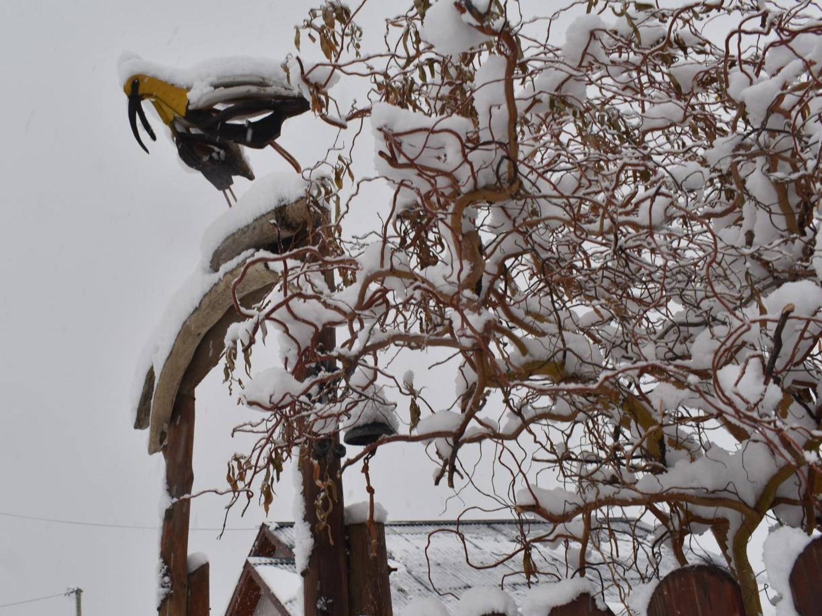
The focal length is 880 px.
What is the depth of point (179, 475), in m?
3.68
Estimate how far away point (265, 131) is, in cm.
308.8
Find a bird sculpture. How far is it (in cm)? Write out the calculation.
Location: (215, 119)
Endpoints: (128, 109), (308, 109)
Apparent size = 308 - 128 = 180 px
Actual size ≈ 63.0 cm
Depth = focal length * actual size / apparent size = 880 * 63.0 / 180 = 308.0 cm
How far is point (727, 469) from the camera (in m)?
2.21
